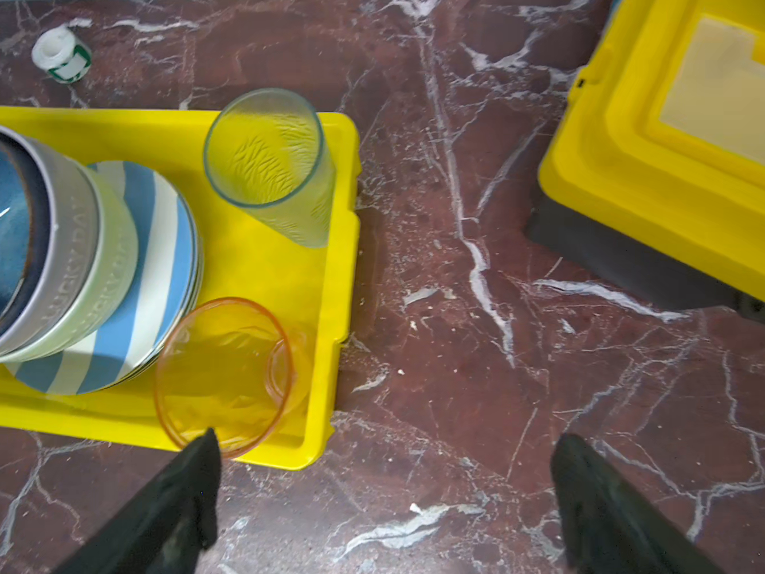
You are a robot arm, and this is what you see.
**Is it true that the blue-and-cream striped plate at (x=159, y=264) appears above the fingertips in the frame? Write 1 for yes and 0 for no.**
1.

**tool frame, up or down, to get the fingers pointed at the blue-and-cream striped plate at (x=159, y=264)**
It's down in the gripper's frame.

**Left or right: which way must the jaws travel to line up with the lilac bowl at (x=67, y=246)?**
That's left.

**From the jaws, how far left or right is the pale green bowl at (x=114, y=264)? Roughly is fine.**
Best guess: 20 centimetres left.

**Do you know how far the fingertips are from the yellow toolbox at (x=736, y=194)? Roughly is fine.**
The yellow toolbox at (x=736, y=194) is 20 centimetres away.

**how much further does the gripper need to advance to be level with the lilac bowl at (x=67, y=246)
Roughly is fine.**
Around 17 centimetres to go.

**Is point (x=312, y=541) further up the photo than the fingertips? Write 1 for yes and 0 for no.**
0.

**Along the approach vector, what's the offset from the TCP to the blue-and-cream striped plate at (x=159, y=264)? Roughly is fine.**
About 25 centimetres along the axis.

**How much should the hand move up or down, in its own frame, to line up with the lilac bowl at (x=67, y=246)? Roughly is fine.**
Shift 4 centimetres down.

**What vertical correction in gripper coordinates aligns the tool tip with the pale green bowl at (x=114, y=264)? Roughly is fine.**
Move the gripper 7 centimetres down.

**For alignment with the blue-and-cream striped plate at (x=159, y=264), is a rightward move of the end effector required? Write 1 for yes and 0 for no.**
0

